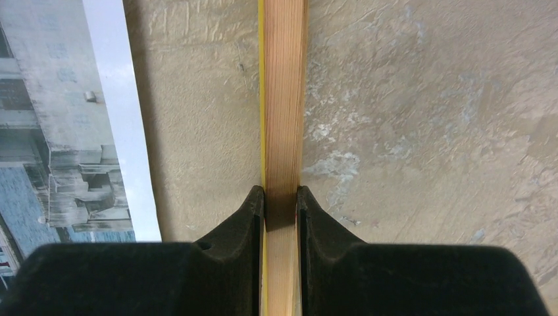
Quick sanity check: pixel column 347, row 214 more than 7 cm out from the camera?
Yes
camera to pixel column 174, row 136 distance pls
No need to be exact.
Roughly 14 cm
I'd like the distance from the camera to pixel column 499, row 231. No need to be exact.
Roughly 20 cm
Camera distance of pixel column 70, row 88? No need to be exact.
Roughly 12 cm
